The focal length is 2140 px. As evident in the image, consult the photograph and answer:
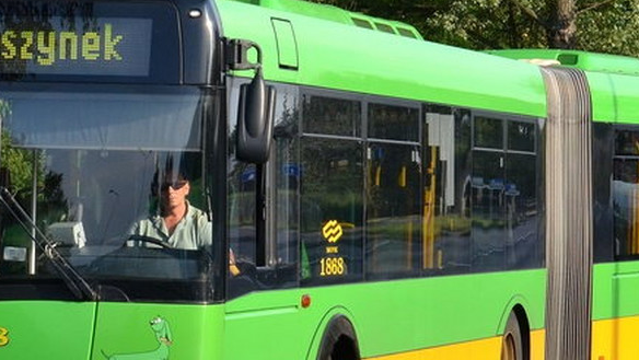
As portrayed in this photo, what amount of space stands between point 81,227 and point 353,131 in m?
2.85

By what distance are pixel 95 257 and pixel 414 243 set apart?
392 cm

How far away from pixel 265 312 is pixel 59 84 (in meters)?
1.75

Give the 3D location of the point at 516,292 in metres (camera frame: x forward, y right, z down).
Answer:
(16.86, 1.56, 0.89)

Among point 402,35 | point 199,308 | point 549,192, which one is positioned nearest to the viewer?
point 199,308

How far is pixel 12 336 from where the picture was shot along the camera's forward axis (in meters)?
11.1

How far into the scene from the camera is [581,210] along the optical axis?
18.8 m

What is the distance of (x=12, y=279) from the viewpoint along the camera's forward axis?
36.6ft

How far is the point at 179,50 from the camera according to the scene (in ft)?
37.0

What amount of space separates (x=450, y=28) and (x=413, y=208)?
1681 cm

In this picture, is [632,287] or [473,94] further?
[632,287]

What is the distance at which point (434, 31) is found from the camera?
33636 mm

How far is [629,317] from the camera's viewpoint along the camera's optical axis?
64.2 feet

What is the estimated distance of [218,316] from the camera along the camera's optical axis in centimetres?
1117

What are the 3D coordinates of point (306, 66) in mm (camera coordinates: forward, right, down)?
(12766, -75, -680)

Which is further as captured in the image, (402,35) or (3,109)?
(402,35)

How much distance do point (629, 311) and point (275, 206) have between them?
26.5 ft

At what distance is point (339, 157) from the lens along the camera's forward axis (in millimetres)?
13279

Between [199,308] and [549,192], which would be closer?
[199,308]

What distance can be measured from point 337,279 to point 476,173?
3.21 metres

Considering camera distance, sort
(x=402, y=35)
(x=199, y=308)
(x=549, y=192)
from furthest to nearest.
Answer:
(x=549, y=192)
(x=402, y=35)
(x=199, y=308)

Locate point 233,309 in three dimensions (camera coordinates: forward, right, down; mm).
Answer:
(11415, -459, 691)

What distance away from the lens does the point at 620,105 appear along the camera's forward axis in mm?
19717
